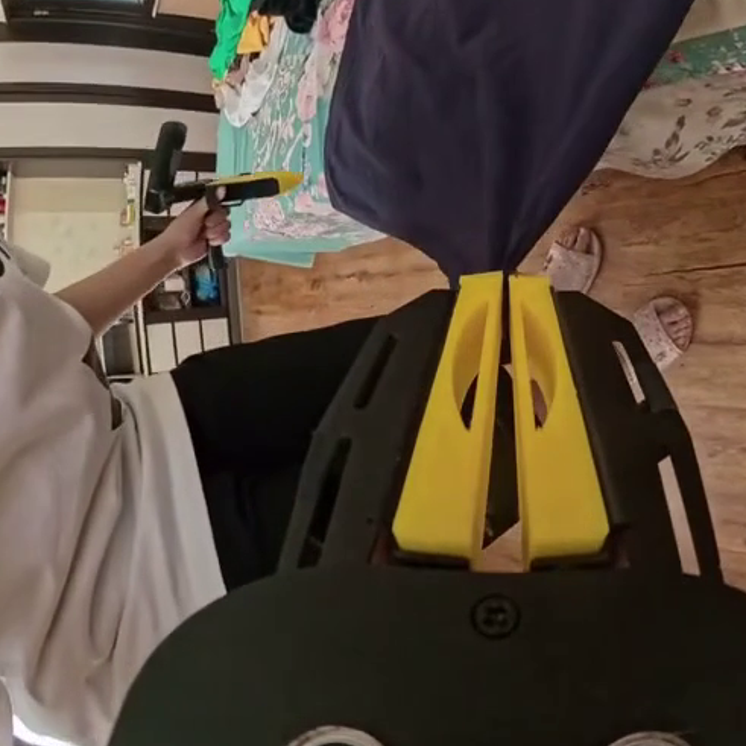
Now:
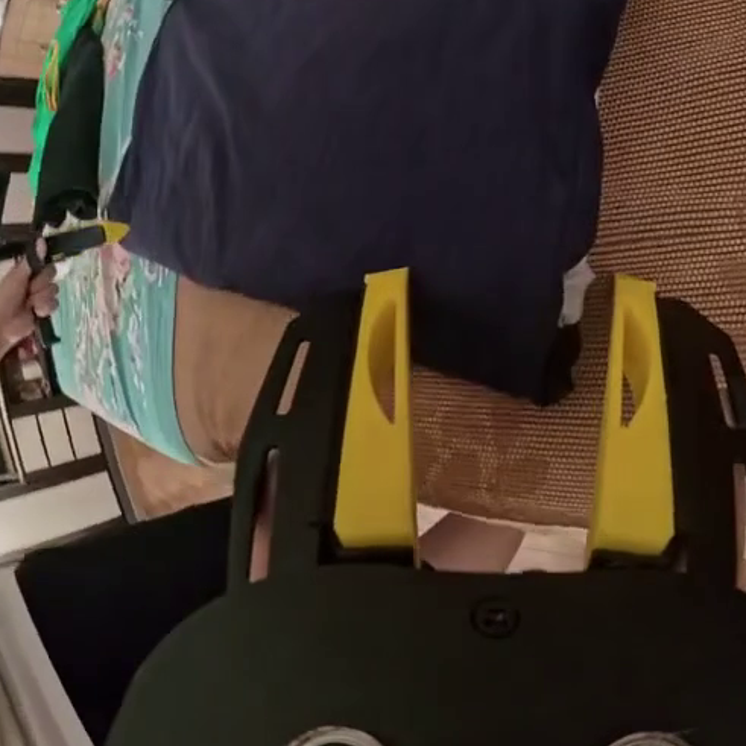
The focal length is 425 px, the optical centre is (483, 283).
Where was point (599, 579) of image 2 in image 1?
on the gripper
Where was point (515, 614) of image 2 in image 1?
on the gripper
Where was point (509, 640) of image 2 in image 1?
on the gripper
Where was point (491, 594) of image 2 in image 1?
on the gripper
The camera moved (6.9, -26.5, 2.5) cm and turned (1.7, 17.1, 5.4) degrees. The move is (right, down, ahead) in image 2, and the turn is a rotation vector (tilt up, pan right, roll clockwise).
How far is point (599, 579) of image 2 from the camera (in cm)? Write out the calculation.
Same point in image 1: it moves with the camera, so can't triangulate
Estimated depth ≈ 4.8 cm
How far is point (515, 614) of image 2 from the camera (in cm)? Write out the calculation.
Same point in image 1: it moves with the camera, so can't triangulate
Estimated depth ≈ 4.5 cm
